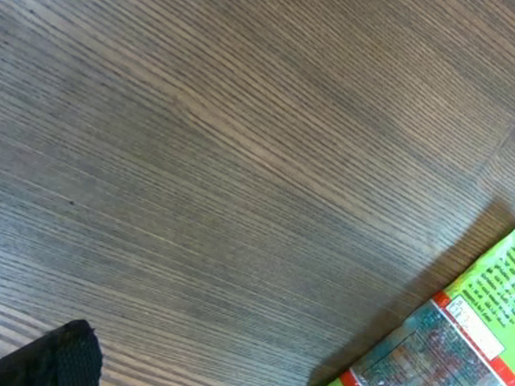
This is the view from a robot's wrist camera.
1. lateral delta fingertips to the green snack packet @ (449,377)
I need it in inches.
3.0 right
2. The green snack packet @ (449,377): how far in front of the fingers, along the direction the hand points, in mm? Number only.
123
